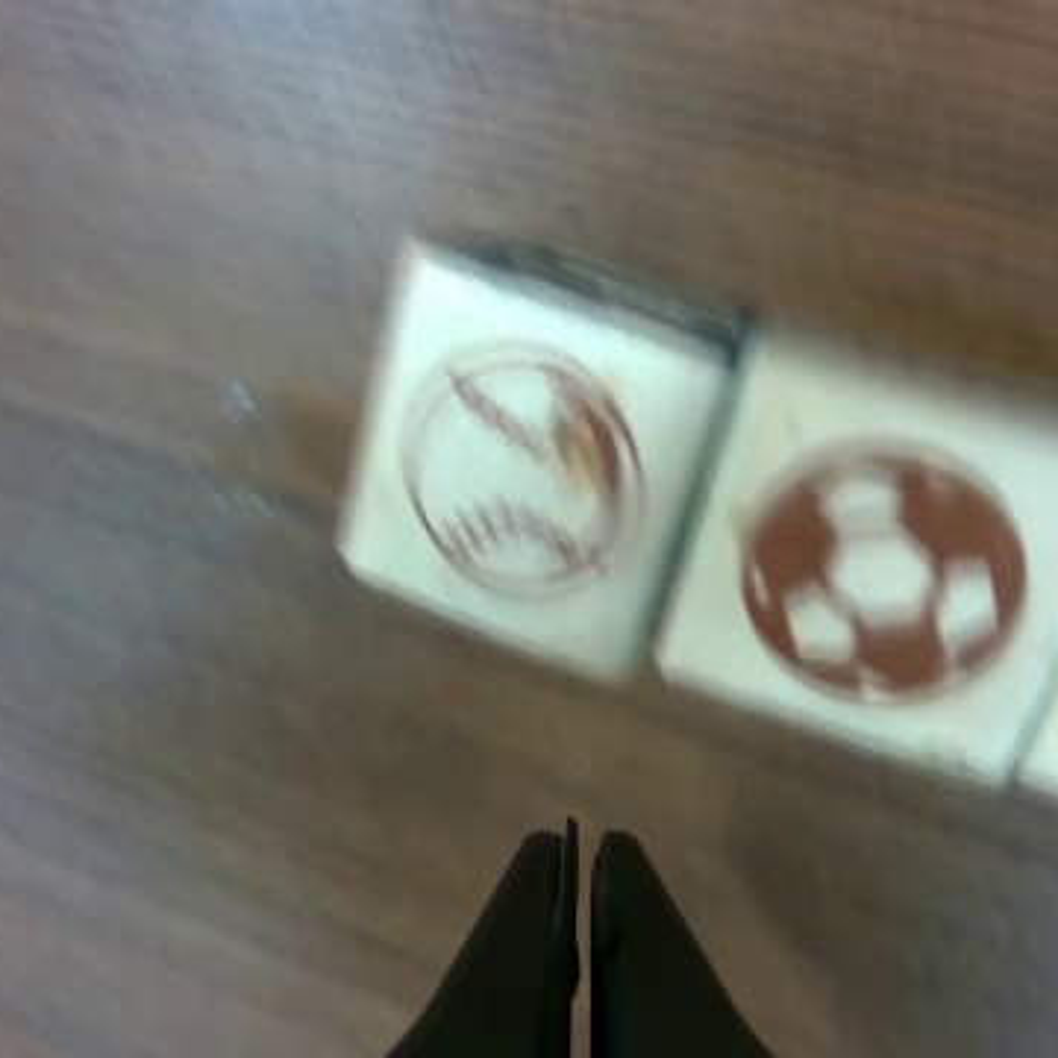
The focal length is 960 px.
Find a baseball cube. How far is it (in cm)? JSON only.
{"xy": [548, 383], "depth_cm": 7.7}
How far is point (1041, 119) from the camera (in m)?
0.087
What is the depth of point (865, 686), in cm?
7.7
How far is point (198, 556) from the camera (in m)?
0.128
